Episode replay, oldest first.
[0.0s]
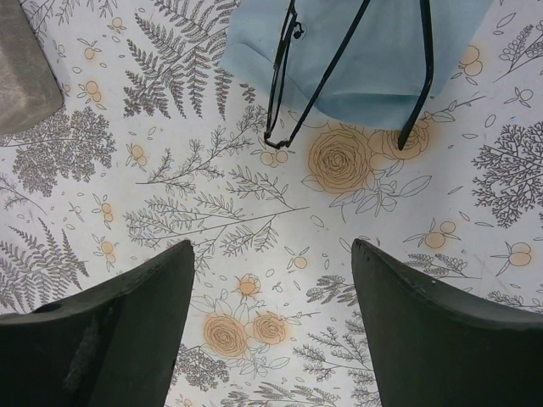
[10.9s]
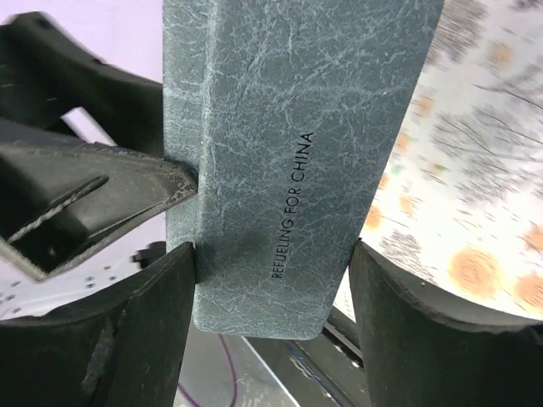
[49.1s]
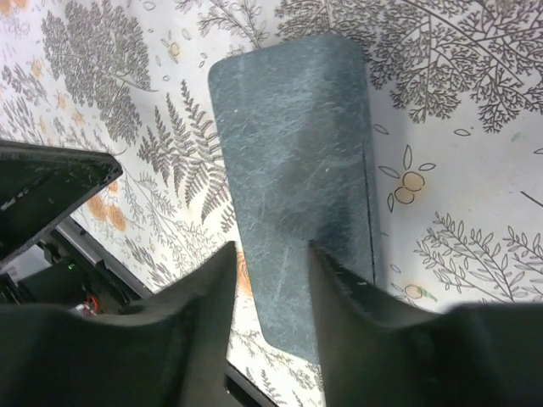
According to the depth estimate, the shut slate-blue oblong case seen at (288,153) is 14.1 centimetres from the camera.
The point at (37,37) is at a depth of 30.2 centimetres.
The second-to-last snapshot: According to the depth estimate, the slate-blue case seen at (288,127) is 10.6 centimetres from the camera.
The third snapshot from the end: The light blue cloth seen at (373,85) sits 18.8 centimetres from the camera.
